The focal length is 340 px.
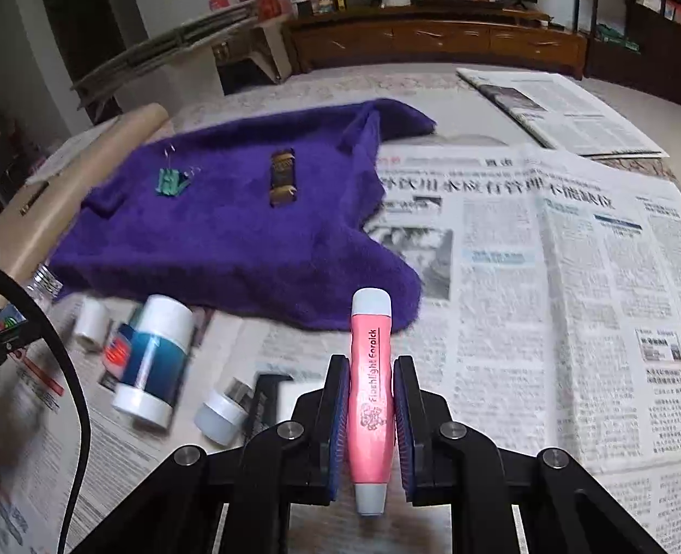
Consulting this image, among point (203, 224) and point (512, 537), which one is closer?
point (512, 537)

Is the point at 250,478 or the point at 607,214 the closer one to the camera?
the point at 250,478

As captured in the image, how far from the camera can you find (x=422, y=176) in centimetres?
26.7

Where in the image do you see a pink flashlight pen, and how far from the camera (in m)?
(372, 394), 0.112 m

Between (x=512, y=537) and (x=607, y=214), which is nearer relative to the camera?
(x=512, y=537)

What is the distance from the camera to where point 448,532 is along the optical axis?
0.112 meters

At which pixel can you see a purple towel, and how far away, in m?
(234, 236), 0.257 m

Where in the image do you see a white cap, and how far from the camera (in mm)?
[223, 413], 150 mm

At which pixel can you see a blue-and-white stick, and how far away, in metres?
(155, 362), 0.167 metres

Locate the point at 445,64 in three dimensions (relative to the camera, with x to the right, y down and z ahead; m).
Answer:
(0.582, -1.240, 1.606)

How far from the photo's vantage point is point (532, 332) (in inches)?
6.39

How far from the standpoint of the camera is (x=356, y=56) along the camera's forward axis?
173.0 centimetres

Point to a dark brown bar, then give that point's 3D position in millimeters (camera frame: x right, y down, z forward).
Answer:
(283,177), at (-50, -85, 279)

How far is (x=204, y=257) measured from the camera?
7.81 inches

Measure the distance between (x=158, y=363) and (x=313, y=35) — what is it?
213.2cm

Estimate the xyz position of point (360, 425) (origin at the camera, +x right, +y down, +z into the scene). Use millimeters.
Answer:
(6, 51, 107)

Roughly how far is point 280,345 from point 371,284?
0.064 metres

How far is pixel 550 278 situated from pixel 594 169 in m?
0.157

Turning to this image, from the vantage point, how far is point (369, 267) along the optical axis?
183mm

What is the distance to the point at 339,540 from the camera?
120 mm

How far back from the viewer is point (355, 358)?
0.398ft

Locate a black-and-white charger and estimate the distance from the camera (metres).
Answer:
(272,394), 0.161 metres

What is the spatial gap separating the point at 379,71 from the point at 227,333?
6.280 ft
